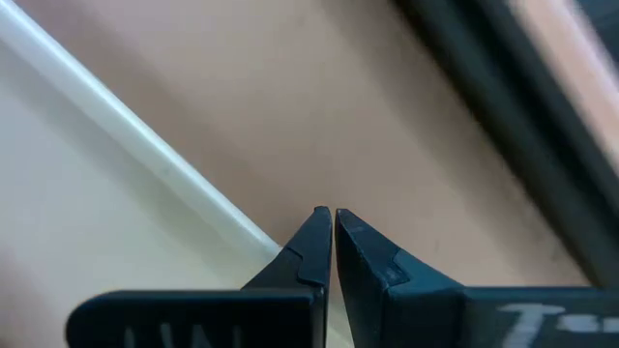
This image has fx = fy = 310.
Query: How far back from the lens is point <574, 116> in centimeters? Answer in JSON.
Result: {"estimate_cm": 9.7}
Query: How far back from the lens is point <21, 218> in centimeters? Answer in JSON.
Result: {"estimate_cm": 12.5}
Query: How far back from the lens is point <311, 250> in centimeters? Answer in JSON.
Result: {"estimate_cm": 7.3}
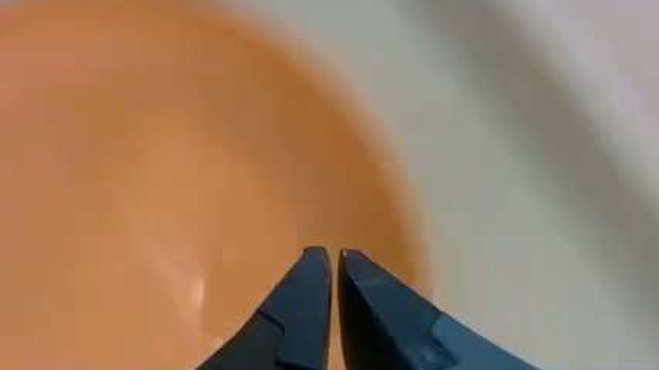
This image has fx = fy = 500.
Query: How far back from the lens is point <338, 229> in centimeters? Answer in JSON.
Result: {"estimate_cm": 20.1}
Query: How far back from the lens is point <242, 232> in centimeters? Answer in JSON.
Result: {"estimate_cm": 20.7}
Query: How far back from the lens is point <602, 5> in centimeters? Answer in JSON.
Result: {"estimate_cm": 21.0}
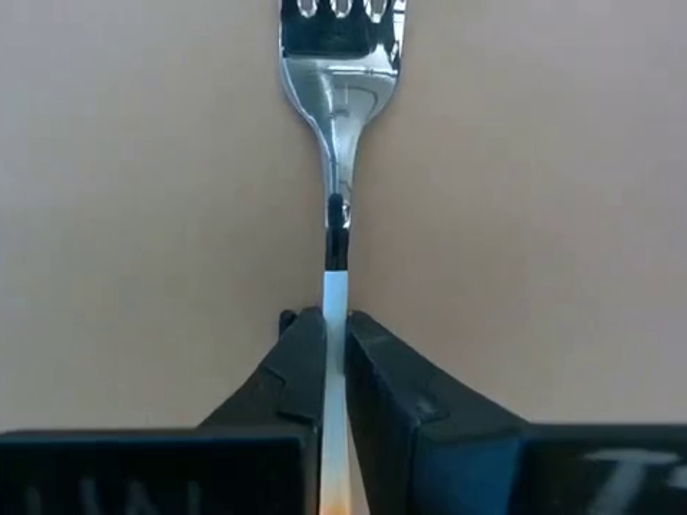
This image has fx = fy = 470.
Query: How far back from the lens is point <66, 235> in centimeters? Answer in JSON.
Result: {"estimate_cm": 10.4}
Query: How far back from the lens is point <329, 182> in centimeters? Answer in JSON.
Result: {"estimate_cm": 10.5}
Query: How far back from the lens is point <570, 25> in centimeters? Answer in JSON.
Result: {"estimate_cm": 11.0}
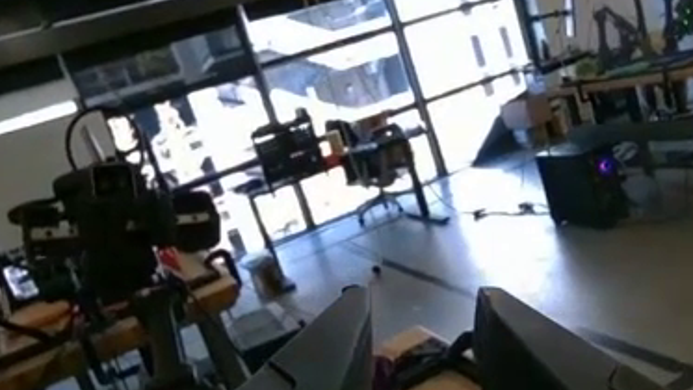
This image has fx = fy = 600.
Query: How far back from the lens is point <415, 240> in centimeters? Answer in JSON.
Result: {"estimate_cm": 449.7}
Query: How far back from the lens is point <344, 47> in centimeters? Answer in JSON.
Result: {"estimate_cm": 455.9}
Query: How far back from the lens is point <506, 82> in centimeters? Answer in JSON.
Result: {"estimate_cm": 487.5}
